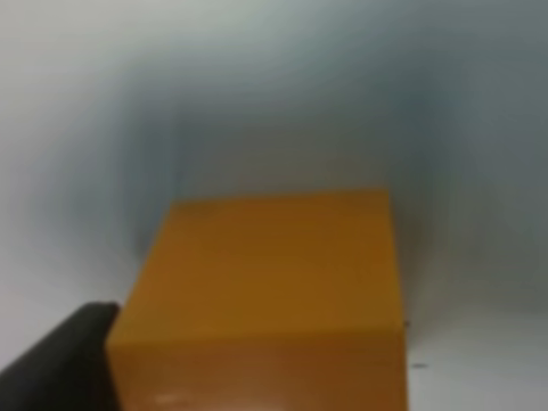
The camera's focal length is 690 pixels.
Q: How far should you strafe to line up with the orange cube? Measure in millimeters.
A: 11 mm to the left
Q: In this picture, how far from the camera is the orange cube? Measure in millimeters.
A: 98 mm
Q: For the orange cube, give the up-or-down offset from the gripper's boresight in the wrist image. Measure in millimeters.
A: 17 mm up
